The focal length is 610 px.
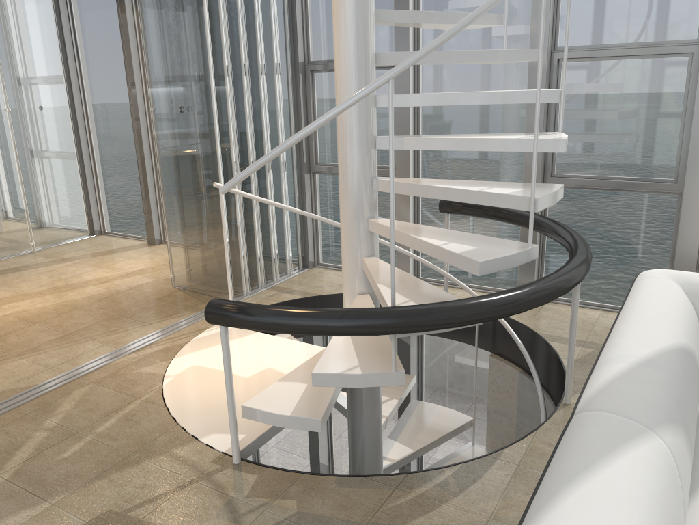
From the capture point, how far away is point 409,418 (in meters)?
4.23

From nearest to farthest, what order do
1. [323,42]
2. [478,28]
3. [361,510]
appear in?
[361,510] < [478,28] < [323,42]

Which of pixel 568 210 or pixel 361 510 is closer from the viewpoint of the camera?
pixel 361 510

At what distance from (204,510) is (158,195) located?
4.18 meters

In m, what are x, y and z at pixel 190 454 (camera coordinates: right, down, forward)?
(-0.66, 0.80, 2.53)

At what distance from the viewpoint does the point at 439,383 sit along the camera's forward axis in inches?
190

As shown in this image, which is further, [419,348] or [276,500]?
[419,348]

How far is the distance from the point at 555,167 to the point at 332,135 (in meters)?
1.69

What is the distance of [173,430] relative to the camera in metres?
2.71

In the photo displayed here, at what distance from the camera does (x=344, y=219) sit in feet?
10.2

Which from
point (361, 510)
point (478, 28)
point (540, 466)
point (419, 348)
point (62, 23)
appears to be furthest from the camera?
point (62, 23)

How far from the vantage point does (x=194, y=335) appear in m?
3.74

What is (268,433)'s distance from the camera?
2694 mm

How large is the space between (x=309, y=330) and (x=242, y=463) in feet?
2.38

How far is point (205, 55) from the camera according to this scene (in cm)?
383

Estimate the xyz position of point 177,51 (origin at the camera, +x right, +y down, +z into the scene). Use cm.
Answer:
(-113, -138, 397)

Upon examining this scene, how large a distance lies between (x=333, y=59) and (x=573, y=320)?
9.04 feet

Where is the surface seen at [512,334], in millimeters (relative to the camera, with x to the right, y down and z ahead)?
(996, 439, 3687)

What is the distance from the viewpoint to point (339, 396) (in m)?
3.76

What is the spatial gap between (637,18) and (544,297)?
2.08 m

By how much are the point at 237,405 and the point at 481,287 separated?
84.3 inches

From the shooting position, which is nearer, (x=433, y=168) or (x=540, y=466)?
(x=540, y=466)

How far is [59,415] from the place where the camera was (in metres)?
2.86
